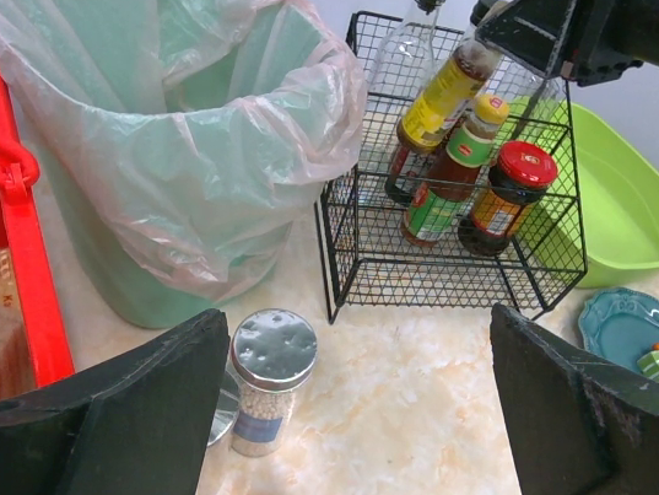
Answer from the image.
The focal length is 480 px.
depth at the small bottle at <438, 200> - 51.7 centimetres
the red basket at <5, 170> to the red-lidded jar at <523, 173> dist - 43.8 centimetres
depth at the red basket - 24.3 centimetres
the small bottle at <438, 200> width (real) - 4.7 centimetres
